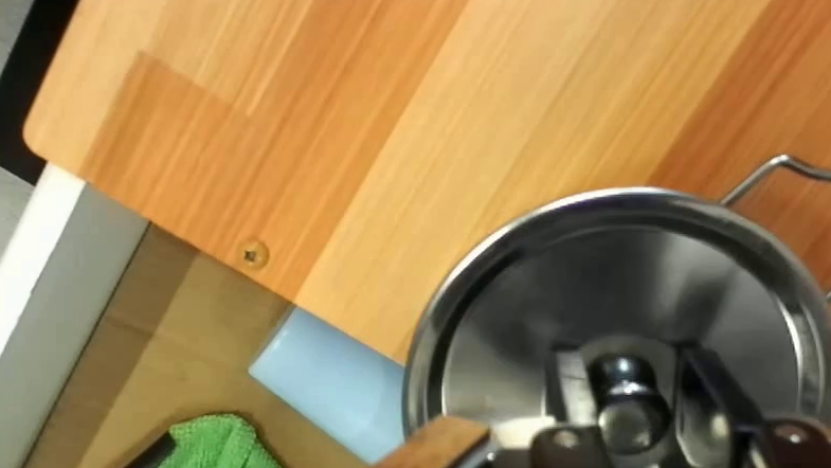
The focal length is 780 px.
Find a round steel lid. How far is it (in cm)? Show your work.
Position in the image: (637, 262)
Edges: (425, 310), (827, 304)
Span in the image = sqrt((827 - 425)^2 + (310 - 304)^2) = 402 px
Actual span ≈ 9.2 cm
Distance = focal length * actual span / span in the image = 780 * 9.2 / 402 = 17.9 cm
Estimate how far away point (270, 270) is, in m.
0.200
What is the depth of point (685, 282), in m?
0.178
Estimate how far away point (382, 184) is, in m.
0.194
